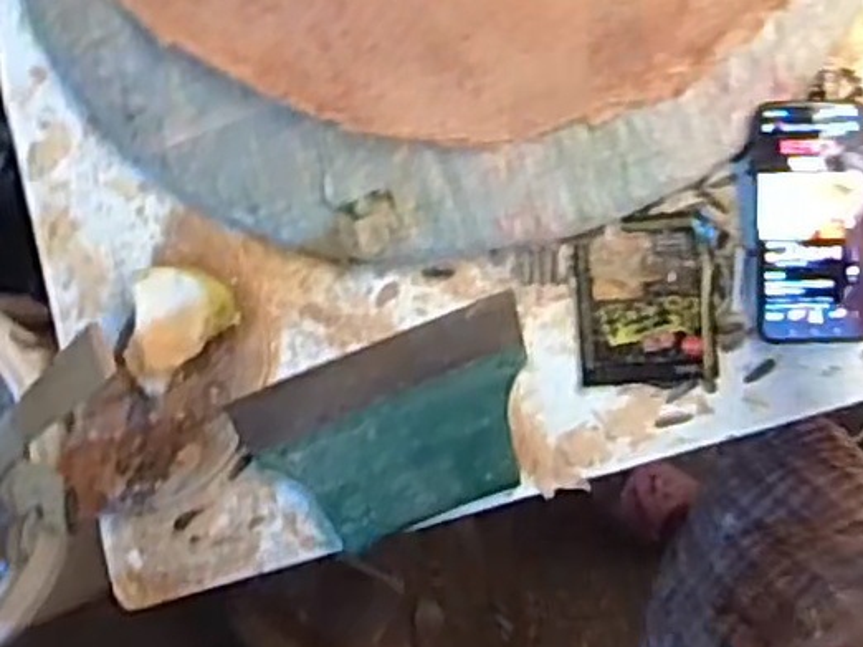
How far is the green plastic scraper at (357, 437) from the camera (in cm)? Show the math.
Edge pixels: (242, 443), (521, 328)
Physical size ≈ 20.0 cm
Apparent size = √((521 − 242)² + (443 − 328)²) = 302 px
Focal length ≈ 1090 px
Distance = focal length × physical size / apparent size = 1090 × 20.0 / 302 = 72.2 cm
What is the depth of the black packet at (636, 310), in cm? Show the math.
Edge pixels: (649, 214), (649, 385)
Physical size ≈ 11.5 cm
Apparent size = 385 − 214 = 171 px
Distance = focal length × physical size / apparent size = 1090 × 11.5 / 171 = 73.3 cm
